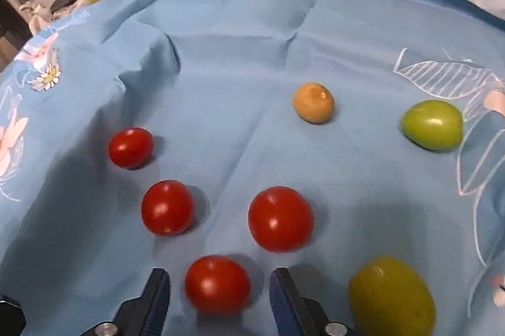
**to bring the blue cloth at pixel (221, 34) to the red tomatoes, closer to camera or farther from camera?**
Closer.

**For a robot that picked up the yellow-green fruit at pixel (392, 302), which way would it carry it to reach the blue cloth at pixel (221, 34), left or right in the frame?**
Left.

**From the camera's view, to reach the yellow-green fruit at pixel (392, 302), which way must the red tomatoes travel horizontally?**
Right.

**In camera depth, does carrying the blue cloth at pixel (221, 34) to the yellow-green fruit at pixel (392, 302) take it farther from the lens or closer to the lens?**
Closer.

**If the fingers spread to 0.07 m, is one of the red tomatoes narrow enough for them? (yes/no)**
Yes.

